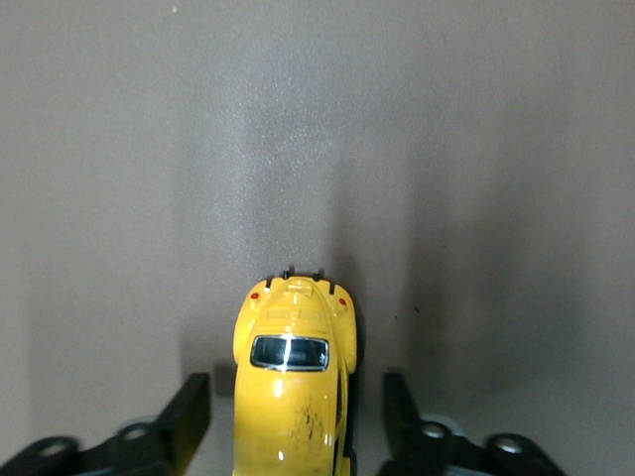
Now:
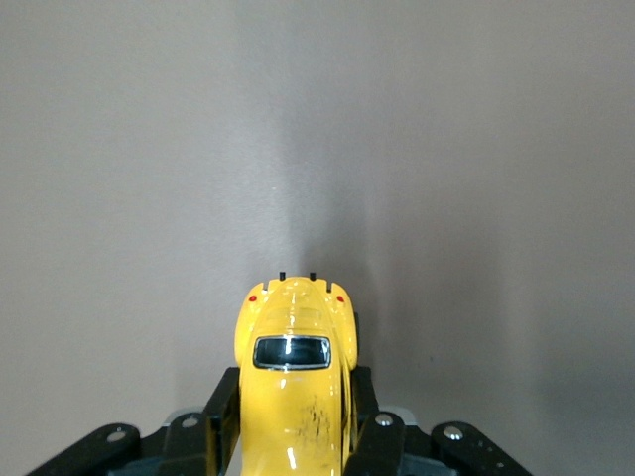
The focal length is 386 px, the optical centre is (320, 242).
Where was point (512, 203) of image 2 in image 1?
[583, 47]
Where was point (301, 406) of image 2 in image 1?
moved
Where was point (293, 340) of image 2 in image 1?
moved
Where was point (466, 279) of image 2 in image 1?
[487, 178]
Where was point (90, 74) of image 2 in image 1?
out of view
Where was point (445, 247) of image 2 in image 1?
[456, 121]
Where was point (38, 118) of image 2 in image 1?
out of view
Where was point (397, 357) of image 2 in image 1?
[361, 299]
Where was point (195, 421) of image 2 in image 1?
on the gripper
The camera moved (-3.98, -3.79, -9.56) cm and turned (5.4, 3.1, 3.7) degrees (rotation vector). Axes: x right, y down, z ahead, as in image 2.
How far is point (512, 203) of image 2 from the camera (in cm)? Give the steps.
Same point in image 1: (583, 47)
Lens distortion: small
With the camera's turn undone = (583, 47) rotated by (-5.4, -3.1, -3.7) degrees = (532, 82)
Parallax in y = 82 − 203 = -121 px
Pixels from centre = 82 − 242 = -160 px
Depth = (focal length × move down − pixels from centre × move ahead) / parallax = (386 × (-3.79) − (-160) × (-9.56)) / (-121) = (-1462.94 − 1529.6) / (-121) = -2992.54 / (-121) = 24.7 cm
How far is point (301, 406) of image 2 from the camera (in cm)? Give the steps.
Same point in image 1: it moved, so can't triangulate
Depth by eye ≈ 12.6 cm
